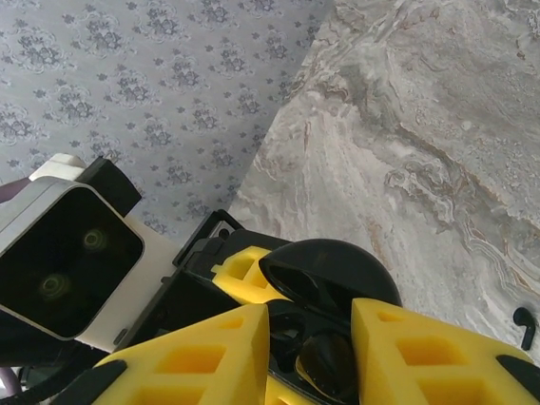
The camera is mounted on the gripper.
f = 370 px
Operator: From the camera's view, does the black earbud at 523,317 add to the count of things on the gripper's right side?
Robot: yes
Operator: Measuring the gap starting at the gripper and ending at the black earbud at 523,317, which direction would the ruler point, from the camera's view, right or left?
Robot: right
